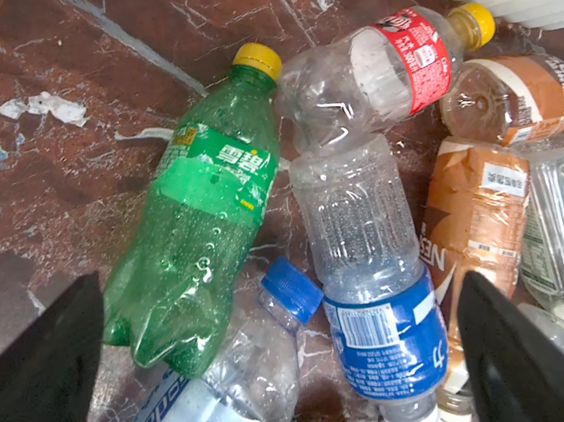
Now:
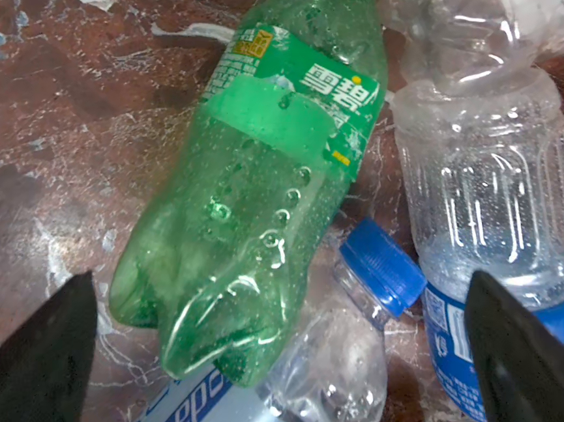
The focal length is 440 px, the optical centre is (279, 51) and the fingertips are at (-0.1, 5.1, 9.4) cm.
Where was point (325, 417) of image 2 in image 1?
[253, 399]
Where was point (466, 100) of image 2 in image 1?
[328, 158]
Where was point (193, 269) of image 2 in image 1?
[152, 295]
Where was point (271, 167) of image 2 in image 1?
[200, 217]
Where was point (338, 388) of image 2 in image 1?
[262, 378]
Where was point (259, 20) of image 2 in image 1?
[189, 121]
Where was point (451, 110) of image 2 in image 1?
[319, 166]
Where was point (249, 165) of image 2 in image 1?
[186, 218]
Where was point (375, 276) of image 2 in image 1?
[285, 294]
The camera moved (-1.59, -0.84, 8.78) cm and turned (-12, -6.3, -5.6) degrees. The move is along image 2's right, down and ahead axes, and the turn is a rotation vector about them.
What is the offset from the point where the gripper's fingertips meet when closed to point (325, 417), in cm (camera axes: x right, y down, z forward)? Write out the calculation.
Match in image 1: (253, 399)
Lens distortion: small
Without the rotation = (253, 399) rotated by (12, 6.3, 5.6) degrees = (276, 267)
Shift in y = 267 - 417 = -150 px
Pixels from centre = 267 - 51 = 216 px
Depth = (focal length · move down - pixels from centre · move ahead) / shift = (440 · (-0.84) - 216 · 8.78) / (-150) = (-369.6 - 1896.48) / (-150) = -2266.08 / (-150) = 15.1 cm
Right of the camera ≈ 1.6 cm
Down from the camera ≈ 11.8 cm
Offset = (right, down, depth) - fingertips = (1.6, 11.8, 15.1) - (-0.1, 5.1, 9.4) = (1.7, 6.7, 5.7) cm
Would the fingertips close on that exact spot? no
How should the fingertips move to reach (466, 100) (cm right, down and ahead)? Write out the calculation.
Match in image 1: (328, 158)
Lens distortion: small
Without the rotation = (328, 158) rotated by (12, 6.3, 5.6) degrees = (370, 71)
Shift in x = 370 - 466 = -96 px
Pixels from centre = 370 - 279 = 91 px
Depth = (focal length · move right - pixels from centre · move ahead) / shift = (440 · (-1.59) - 91 · 8.78) / (-96) = (-699.6 - 798.98) / (-96) = -1498.58 / (-96) = 15.6 cm
Right of the camera = (x - centre x) · depth / focal length = (466 - 279) · 15.6 / 440 = 6.6 cm
Down from the camera = (y - centre y) · depth / focal length = (100 - 51) · 15.6 / 440 = 1.7 cm
Offset = (right, down, depth) - fingertips = (6.6, 1.7, 15.6) - (-0.1, 5.1, 9.4) = (6.7, -3.4, 6.2) cm
Would the fingertips close on that exact spot? no
